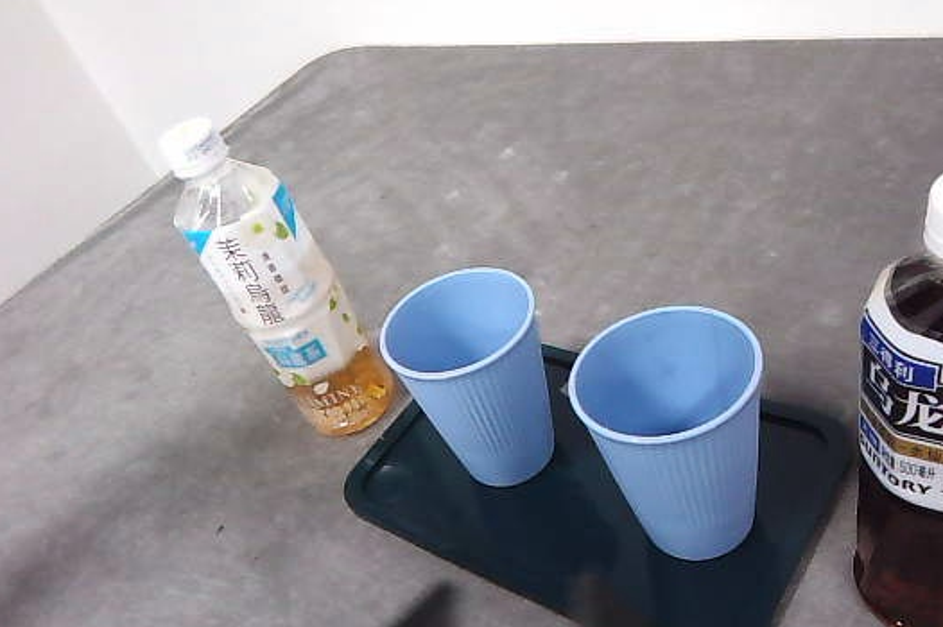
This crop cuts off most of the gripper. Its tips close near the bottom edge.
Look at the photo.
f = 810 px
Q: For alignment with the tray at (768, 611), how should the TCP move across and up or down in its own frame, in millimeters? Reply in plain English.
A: The alignment correction needed for the tray at (768, 611) in the tool frame is 118 millimeters right and 151 millimeters down.
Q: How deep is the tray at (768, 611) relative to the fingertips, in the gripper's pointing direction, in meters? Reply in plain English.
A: The fingertips would draw level with the tray at (768, 611) after a forward move of 0.213 meters.
